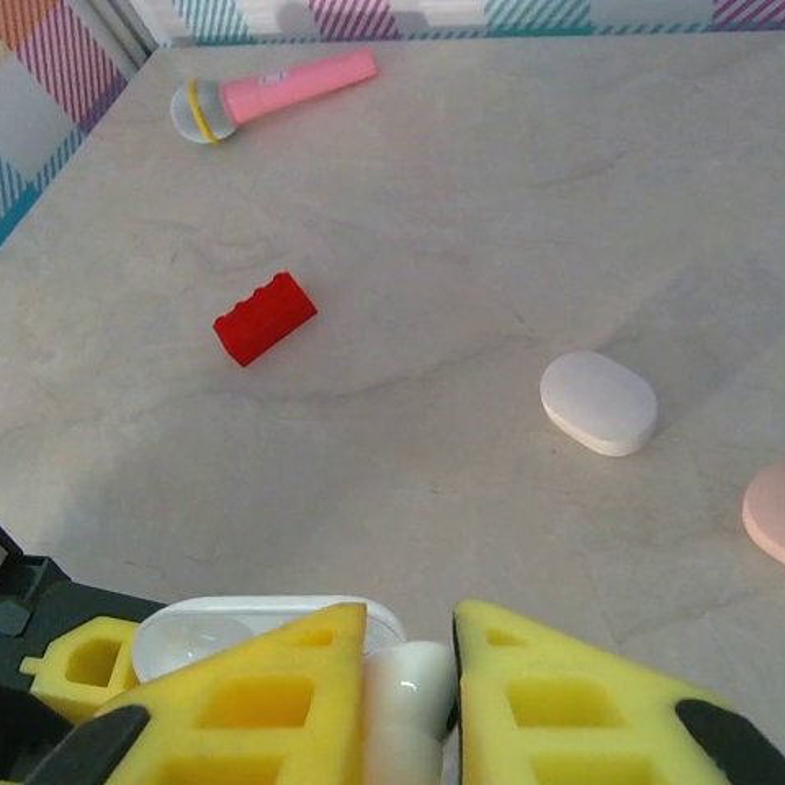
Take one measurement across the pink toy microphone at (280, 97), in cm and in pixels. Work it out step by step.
Real size ≈ 15.5 cm
Opposite edges: (171, 117), (352, 85)
Size in pixels = sqrt((352 - 171)^2 + (117 - 85)^2) = 184 px
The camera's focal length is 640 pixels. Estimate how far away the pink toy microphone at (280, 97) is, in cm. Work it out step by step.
Distance from the camera = focal length * real size / size in pixels = 640 * 15.5 / 184 = 53.9 cm
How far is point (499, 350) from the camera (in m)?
0.373
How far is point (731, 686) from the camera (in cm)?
26.1
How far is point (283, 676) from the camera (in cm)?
7.0
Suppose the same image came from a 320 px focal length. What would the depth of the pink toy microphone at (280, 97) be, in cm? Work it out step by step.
Distance from the camera = focal length * real size / size in pixels = 320 * 15.5 / 184 = 27.0 cm
